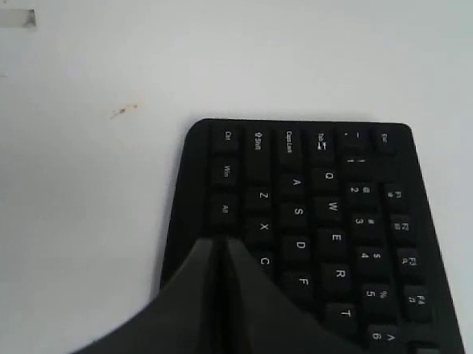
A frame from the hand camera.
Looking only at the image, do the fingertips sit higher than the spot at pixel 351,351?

Yes.

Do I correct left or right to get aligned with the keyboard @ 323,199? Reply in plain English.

Relative to the end effector, the keyboard @ 323,199 falls on the right.

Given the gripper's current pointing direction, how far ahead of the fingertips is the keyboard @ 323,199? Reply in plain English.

The fingertips would draw level with the keyboard @ 323,199 after a forward move of 0.102m.

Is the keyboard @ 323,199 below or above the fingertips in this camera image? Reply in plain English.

The keyboard @ 323,199 appears above the fingertips in the camera image.

